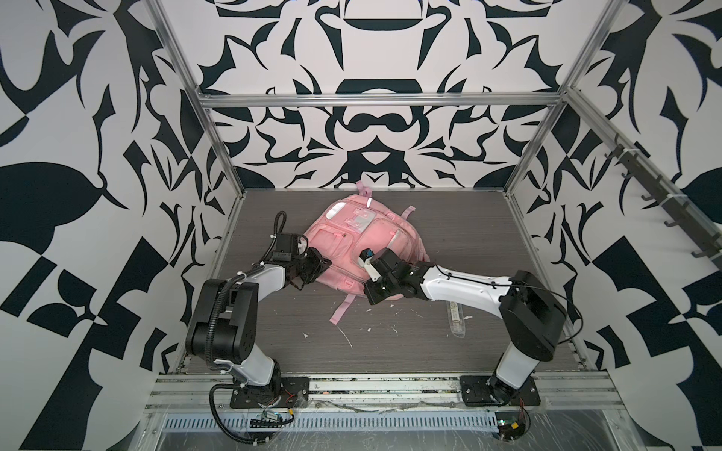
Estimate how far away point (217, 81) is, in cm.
92.1
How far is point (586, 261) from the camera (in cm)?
86.6
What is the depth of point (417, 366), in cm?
80.2
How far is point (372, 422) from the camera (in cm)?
71.7
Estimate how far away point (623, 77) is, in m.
0.750
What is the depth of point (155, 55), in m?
0.781
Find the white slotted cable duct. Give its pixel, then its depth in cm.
(238, 423), 71.3 cm
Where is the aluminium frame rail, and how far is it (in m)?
(176, 393), 0.766 m
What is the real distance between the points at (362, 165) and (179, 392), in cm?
94.5
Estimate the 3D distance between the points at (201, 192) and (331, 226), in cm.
47.5
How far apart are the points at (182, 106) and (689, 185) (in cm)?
131.2
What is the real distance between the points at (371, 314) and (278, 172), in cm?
70.4
